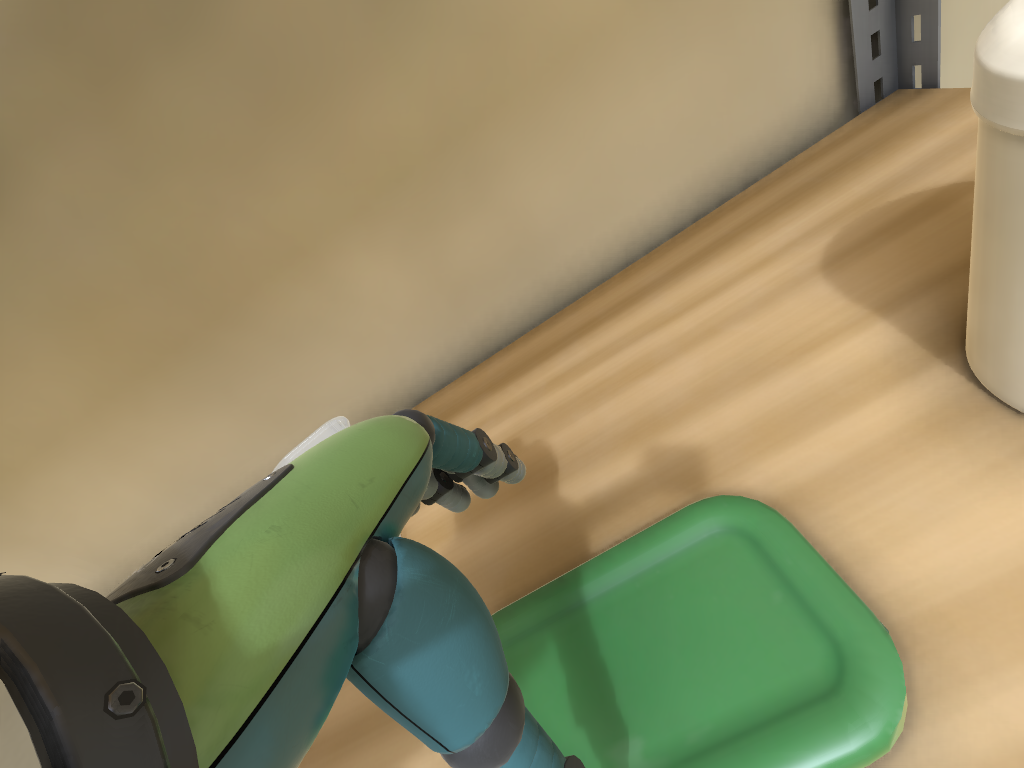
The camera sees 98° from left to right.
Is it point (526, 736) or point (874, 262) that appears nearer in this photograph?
point (526, 736)

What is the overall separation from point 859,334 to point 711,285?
0.117 metres

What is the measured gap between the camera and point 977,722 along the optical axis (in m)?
0.139

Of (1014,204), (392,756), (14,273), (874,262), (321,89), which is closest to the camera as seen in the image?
(1014,204)

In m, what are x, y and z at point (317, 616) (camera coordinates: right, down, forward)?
(-0.032, 0.039, 0.073)

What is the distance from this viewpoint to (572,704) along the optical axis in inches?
7.12

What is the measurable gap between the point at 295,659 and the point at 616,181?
0.431 metres

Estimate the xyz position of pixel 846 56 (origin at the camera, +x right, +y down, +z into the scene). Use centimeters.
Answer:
(29.5, -28.9, 39.2)

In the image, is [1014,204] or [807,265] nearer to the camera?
[1014,204]

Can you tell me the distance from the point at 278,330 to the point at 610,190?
1.113 ft

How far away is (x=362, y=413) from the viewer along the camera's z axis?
488mm

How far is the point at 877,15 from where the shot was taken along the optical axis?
0.365 metres

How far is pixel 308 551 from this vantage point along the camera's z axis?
0.261 ft

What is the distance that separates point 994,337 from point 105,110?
0.530 m

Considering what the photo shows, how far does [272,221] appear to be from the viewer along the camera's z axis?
37.1 cm

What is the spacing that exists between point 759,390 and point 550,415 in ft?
0.476

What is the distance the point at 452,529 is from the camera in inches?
12.53

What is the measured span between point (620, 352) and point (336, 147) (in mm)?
279

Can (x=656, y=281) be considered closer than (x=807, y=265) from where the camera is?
No

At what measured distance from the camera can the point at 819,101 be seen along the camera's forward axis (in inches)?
16.05

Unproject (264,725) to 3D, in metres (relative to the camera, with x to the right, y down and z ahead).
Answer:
(-0.034, 0.047, 0.062)

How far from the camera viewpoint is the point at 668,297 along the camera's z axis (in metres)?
0.368

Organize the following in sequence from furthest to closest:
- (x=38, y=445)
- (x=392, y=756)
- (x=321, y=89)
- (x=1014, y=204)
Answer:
(x=38, y=445)
(x=321, y=89)
(x=392, y=756)
(x=1014, y=204)
